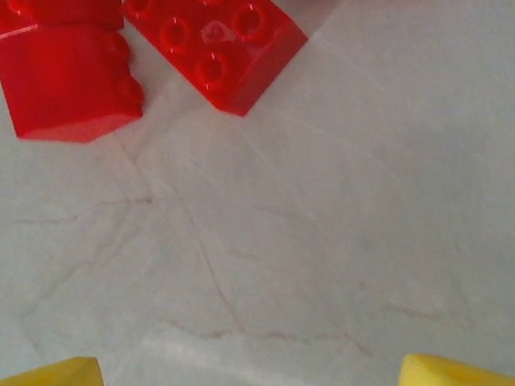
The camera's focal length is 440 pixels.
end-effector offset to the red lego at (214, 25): Left by 0 inches / up by 3 inches / forward by 2 inches.
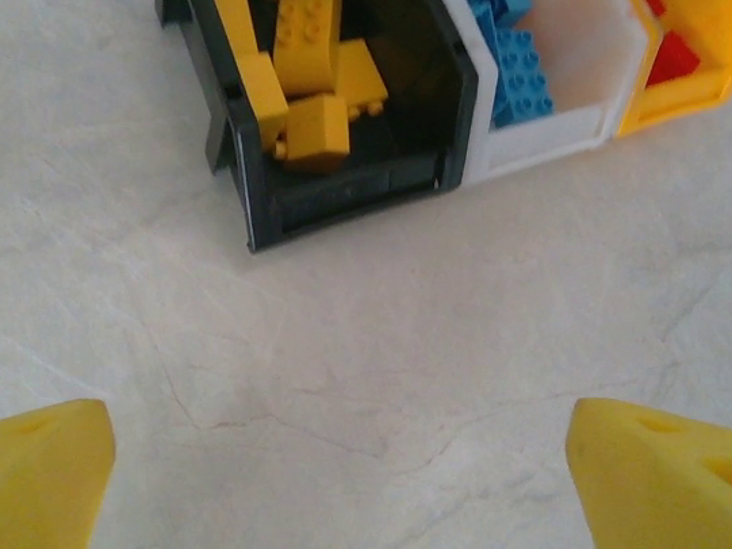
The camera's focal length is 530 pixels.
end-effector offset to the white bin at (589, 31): Right by 6 inches / up by 2 inches / forward by 11 inches.
